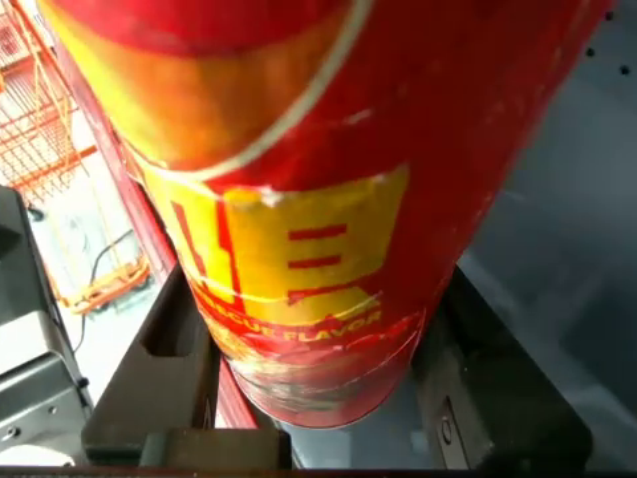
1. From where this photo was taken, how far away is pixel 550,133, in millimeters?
It's about 291 mm away.
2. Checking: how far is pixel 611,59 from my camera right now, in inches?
11.4 in from the camera.
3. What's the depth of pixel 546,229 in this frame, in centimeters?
It's roughly 25.4 cm from the lens.
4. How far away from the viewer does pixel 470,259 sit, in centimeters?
Pixel 470,259 sits about 25.1 cm away.
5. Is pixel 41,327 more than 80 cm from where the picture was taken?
no
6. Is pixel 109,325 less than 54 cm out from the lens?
no
